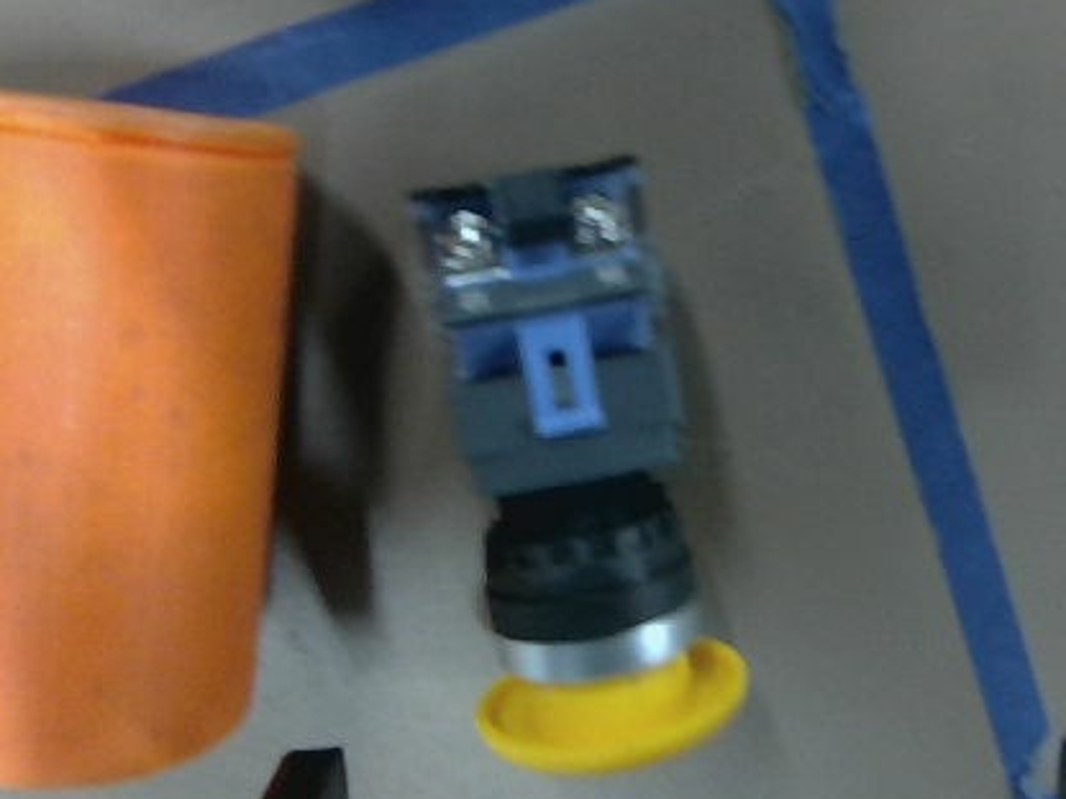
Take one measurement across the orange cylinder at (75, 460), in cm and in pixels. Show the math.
Real span ~ 8.3 cm
Edges: (50, 784), (104, 102)
Span in the image = sqrt((104 - 50)**2 + (784 - 102)**2) = 684 px
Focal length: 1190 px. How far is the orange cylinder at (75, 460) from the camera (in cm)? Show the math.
Distance = focal length * real span / span in the image = 1190 * 8.3 / 684 = 14.4 cm
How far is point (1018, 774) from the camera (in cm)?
21.1
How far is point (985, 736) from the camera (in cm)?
20.9
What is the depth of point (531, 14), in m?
0.177
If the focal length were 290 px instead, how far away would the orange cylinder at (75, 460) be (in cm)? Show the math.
Distance = focal length * real span / span in the image = 290 * 8.3 / 684 = 3.5 cm
